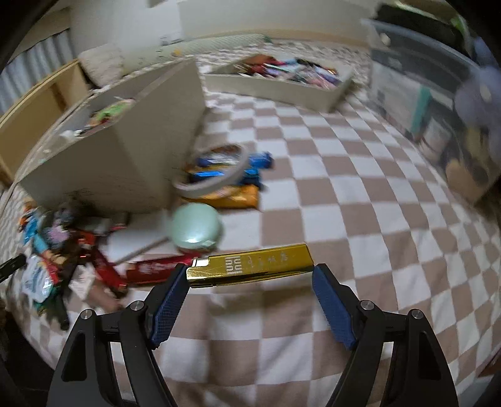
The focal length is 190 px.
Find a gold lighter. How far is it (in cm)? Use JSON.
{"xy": [250, 266], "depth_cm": 11.1}
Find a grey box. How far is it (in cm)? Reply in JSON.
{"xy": [125, 157], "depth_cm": 12.9}
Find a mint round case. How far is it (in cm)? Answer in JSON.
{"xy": [197, 227], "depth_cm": 16.7}
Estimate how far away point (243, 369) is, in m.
0.10
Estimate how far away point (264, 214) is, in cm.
18.1
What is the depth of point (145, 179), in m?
0.15
